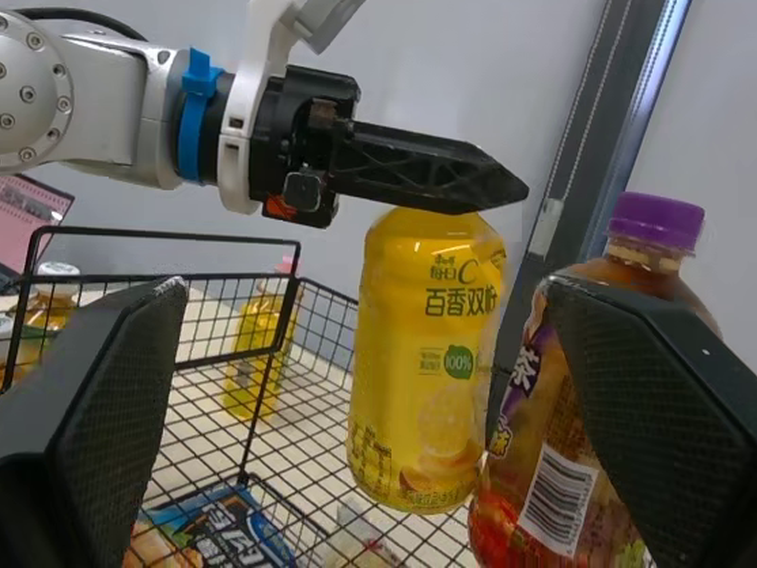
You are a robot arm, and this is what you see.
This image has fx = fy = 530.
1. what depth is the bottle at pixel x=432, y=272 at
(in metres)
0.195 m
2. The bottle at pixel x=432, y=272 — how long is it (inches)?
4.7 in
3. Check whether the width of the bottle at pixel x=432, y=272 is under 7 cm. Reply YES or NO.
YES
